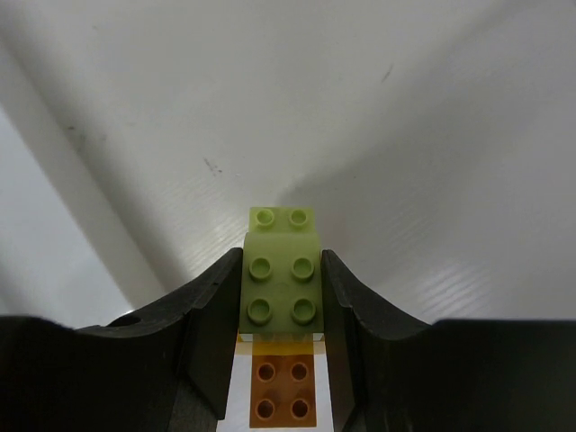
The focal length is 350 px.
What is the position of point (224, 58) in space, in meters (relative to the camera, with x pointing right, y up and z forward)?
(-0.045, 0.097, 0.219)

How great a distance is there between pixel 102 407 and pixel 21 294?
0.800 feet

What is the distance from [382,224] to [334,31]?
0.12 meters

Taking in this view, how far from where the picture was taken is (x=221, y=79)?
0.722 ft

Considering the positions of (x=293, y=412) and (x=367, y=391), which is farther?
(x=293, y=412)

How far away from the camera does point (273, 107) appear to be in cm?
22.0

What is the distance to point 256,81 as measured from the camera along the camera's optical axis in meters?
0.22

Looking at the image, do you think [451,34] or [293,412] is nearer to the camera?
[293,412]

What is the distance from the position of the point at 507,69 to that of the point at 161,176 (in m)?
0.22

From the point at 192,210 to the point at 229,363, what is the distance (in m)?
0.13

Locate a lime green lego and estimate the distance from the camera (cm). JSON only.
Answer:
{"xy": [280, 280], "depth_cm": 13.5}

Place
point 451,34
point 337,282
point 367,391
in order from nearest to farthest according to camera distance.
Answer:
point 367,391, point 337,282, point 451,34

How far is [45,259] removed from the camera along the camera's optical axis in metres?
0.23

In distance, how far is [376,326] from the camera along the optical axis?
0.07 meters

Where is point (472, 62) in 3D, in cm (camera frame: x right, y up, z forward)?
(10.7, 9.2, 21.3)

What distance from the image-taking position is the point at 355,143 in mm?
219

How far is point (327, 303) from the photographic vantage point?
0.378 ft

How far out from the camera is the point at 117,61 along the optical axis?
0.730 ft
